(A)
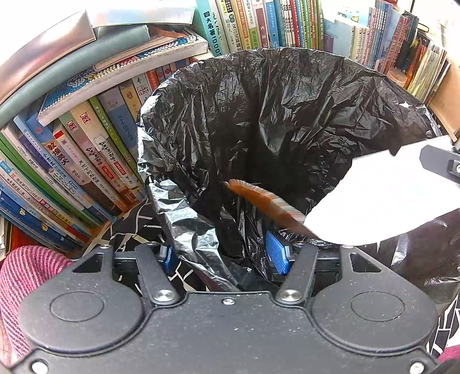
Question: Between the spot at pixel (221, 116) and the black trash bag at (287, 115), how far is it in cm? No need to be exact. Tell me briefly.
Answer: I'd say 8 cm.

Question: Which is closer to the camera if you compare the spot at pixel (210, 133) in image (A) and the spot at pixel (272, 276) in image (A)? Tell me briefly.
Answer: The spot at pixel (210, 133) in image (A) is the nearer one.

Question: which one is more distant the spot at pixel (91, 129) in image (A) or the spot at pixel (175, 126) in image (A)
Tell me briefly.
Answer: The more distant is the spot at pixel (91, 129) in image (A).

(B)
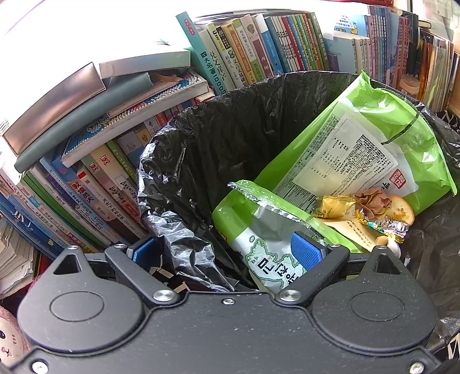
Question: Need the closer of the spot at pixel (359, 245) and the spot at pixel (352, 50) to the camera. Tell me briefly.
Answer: Closer: the spot at pixel (359, 245)

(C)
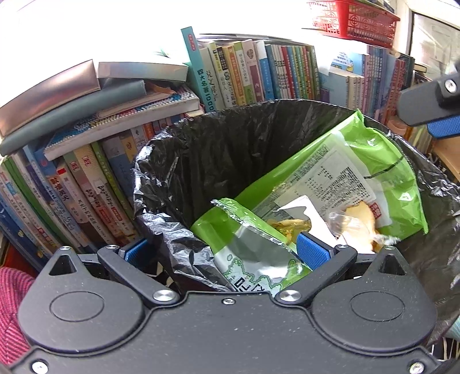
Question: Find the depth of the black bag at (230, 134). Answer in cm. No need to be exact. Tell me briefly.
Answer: The depth is 24 cm.

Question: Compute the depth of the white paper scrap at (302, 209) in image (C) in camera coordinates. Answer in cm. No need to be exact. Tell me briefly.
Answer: About 21 cm.

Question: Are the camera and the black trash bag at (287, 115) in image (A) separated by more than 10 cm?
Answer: yes

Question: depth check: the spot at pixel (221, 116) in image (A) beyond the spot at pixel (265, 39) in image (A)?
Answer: no

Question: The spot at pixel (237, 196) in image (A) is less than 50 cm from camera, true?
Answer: yes

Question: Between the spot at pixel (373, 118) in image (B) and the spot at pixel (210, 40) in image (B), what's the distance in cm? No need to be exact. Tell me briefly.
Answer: About 23 cm, straight-line.

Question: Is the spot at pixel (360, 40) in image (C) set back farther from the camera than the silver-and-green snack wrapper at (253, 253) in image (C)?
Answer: yes

